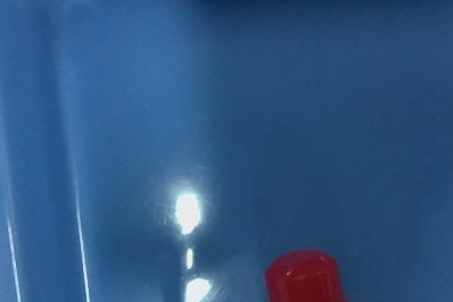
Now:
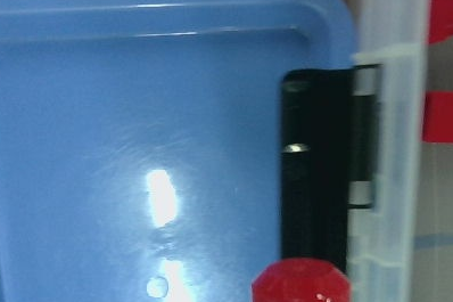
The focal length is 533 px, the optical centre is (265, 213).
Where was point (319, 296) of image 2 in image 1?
moved
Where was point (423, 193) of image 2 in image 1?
out of view
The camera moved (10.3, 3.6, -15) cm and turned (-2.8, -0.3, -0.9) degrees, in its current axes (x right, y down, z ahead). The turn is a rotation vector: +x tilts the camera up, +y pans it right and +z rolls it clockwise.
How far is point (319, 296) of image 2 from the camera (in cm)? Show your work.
Same point in image 1: it moved, so can't triangulate
Estimated depth ≈ 13.0 cm
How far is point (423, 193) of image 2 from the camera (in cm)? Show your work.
Same point in image 1: out of view, so can't triangulate
Estimated depth ≈ 37.3 cm
